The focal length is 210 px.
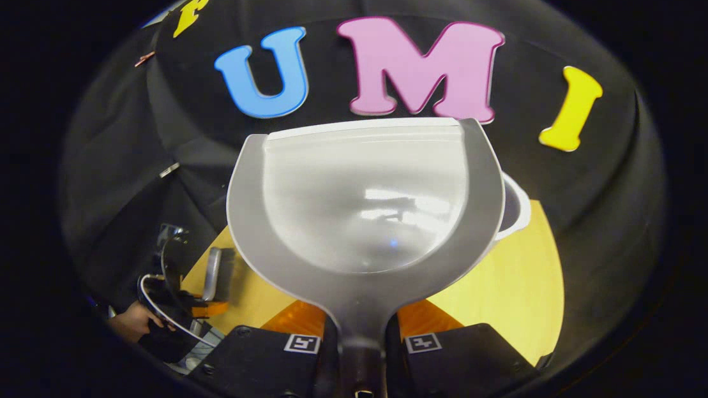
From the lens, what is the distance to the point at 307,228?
157mm

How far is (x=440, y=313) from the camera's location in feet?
0.28

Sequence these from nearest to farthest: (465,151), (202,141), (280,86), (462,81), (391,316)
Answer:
(391,316), (465,151), (462,81), (280,86), (202,141)

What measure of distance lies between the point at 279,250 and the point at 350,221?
0.199ft

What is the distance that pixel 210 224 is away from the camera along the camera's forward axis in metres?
0.81

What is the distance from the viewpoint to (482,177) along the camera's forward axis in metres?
0.13

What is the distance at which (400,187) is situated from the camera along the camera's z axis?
154 millimetres

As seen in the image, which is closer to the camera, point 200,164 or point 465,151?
point 465,151

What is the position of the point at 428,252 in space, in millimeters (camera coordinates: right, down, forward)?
(54, 45, 138)

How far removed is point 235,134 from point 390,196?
1.467ft

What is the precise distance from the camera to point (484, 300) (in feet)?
1.07

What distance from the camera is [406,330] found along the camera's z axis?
2.98 inches

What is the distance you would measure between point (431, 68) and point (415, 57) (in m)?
0.03

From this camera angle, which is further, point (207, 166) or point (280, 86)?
point (207, 166)

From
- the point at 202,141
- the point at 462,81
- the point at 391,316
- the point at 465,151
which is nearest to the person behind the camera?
the point at 391,316

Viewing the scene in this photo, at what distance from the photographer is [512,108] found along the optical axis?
20.8cm

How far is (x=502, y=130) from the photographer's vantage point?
0.25 m

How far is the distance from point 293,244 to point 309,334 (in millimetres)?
90

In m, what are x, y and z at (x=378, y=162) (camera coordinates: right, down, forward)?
(0.020, -0.032, 0.158)

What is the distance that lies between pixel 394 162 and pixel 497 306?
0.44 metres

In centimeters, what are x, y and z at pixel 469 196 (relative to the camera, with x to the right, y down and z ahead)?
(8.9, -0.2, 14.0)

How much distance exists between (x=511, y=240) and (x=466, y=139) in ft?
1.45

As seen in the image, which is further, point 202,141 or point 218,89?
point 202,141
